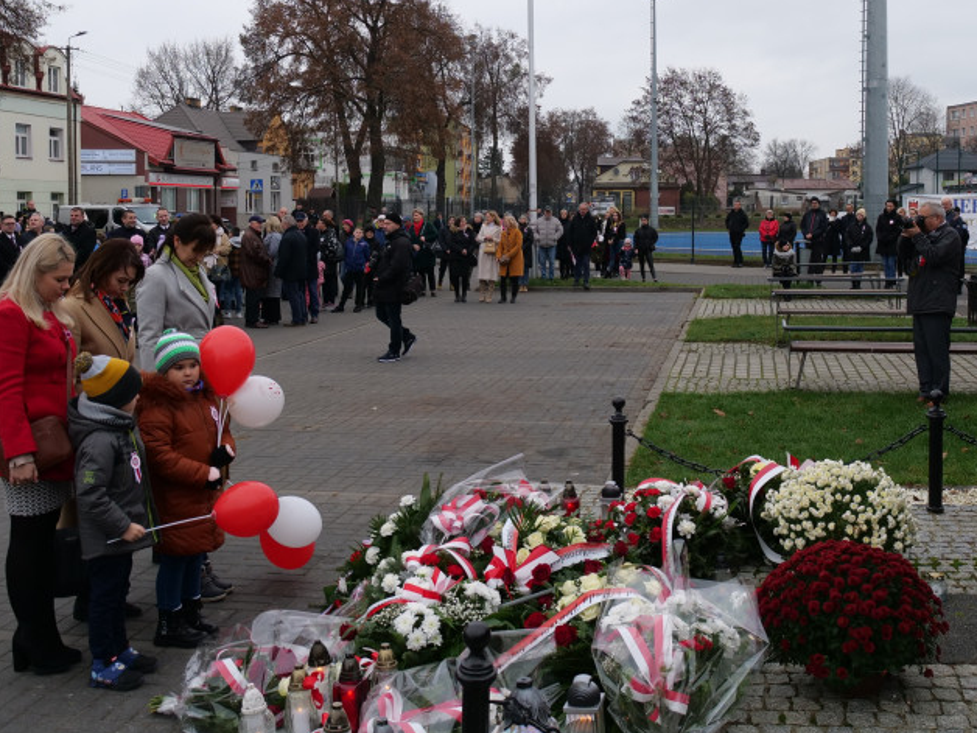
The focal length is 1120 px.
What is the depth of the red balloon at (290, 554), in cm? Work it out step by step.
Edge pixels: (258, 541), (314, 552)
Actual size ≈ 27.5 cm
Apparent size = √((314 − 258)² + (552 − 541)²) = 57 px
Depth = focal length × actual size ÷ apparent size = 1120 × 27.5 ÷ 57 = 540.4 cm
